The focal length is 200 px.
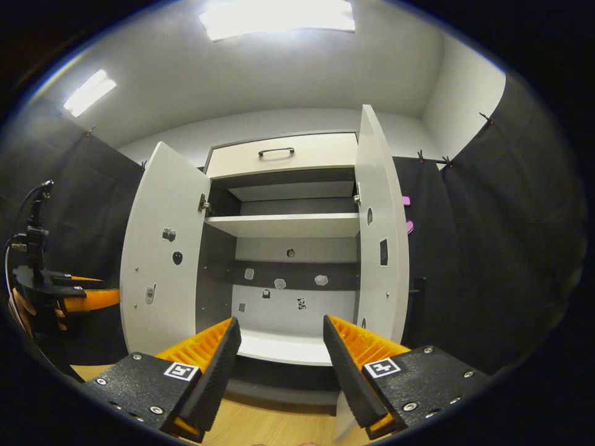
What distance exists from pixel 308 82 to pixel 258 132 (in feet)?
3.33

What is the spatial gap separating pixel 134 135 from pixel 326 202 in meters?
3.79

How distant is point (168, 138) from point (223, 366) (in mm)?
3617

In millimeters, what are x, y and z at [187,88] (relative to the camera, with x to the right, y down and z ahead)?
(-1340, -2005, 1672)

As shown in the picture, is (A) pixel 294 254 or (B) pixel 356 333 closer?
(B) pixel 356 333

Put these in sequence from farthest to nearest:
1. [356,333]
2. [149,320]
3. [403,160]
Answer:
[403,160] > [149,320] > [356,333]

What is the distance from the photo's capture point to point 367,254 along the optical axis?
0.40 m

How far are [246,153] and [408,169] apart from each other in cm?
100.8

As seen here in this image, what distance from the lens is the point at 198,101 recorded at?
198.8 cm

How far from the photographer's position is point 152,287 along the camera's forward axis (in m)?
0.36

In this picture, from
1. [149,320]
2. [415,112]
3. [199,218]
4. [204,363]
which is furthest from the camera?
[415,112]

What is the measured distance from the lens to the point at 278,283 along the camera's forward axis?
81.9cm

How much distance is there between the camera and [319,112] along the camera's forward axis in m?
2.31

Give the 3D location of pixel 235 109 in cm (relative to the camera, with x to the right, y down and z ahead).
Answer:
(-83.2, -183.5, 228.6)

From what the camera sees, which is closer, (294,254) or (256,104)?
(294,254)

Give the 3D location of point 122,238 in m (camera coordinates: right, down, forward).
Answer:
(-1.144, 0.110, 0.922)

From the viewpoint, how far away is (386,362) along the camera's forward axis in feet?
0.21

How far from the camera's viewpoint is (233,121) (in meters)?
2.42

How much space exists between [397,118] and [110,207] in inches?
132.96

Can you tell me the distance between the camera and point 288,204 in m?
0.90

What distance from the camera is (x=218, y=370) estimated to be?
0.07m

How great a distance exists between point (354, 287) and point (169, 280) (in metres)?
0.67

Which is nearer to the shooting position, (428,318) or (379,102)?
(428,318)
